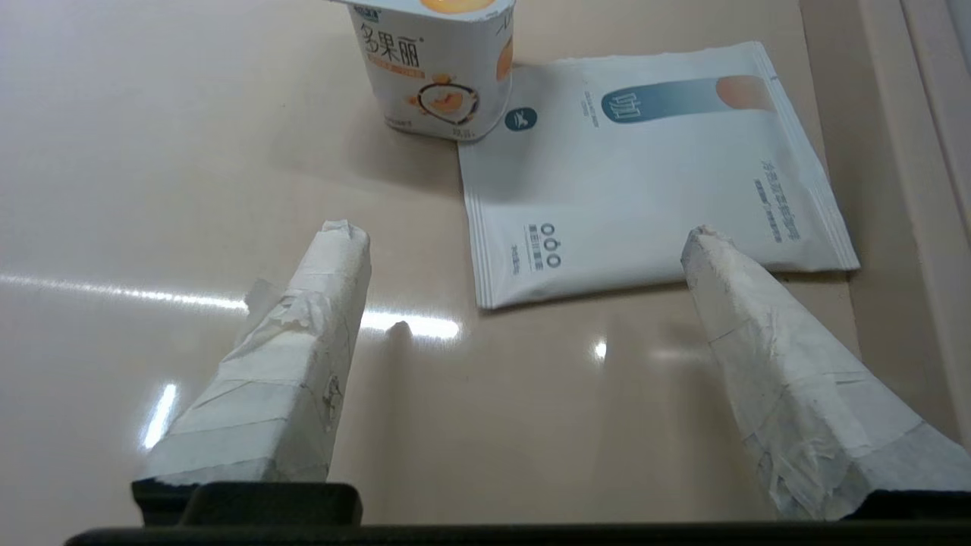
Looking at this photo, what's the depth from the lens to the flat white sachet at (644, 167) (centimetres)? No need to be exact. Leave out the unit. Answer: 17
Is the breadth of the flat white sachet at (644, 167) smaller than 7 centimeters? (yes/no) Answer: No.
